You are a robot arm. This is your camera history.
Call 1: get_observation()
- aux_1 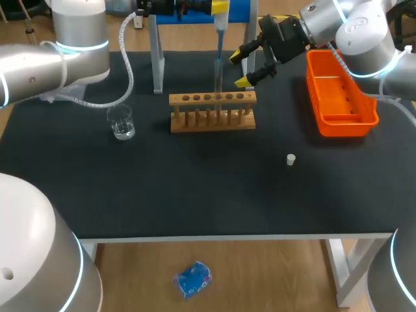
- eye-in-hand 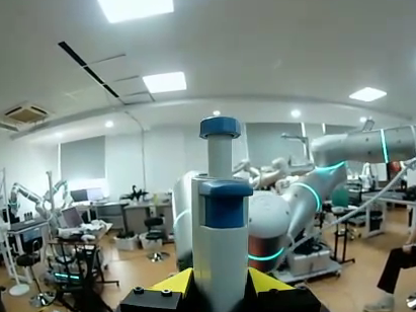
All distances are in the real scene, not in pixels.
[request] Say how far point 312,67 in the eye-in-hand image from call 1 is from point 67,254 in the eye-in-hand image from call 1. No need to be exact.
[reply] 416 cm
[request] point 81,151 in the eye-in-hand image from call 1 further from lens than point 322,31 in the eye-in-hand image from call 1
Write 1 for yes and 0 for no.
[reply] 1
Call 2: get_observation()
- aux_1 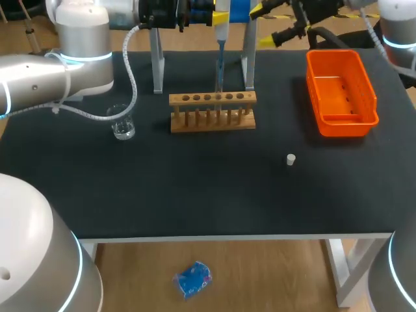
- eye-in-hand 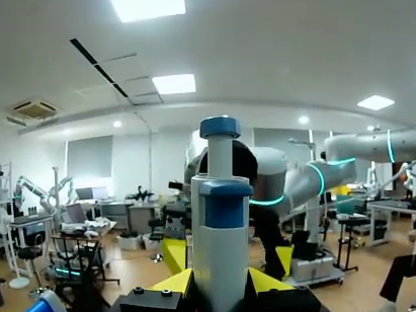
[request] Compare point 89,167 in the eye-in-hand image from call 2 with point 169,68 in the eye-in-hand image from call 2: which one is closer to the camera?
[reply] Point 169,68 in the eye-in-hand image from call 2
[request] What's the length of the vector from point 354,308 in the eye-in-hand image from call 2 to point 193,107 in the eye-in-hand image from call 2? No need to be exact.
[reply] 381 cm
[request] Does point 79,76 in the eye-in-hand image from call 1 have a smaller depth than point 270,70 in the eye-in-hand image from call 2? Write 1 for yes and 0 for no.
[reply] 1
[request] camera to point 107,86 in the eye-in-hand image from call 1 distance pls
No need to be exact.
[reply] 288 cm
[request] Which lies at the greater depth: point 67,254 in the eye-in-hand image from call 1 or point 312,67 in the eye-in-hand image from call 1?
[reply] Point 312,67 in the eye-in-hand image from call 1
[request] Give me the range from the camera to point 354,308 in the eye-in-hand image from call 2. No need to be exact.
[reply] 121 cm
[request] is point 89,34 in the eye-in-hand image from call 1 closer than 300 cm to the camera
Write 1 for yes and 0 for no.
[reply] 1
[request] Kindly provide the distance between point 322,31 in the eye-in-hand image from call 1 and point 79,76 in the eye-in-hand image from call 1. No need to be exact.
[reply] 293 cm
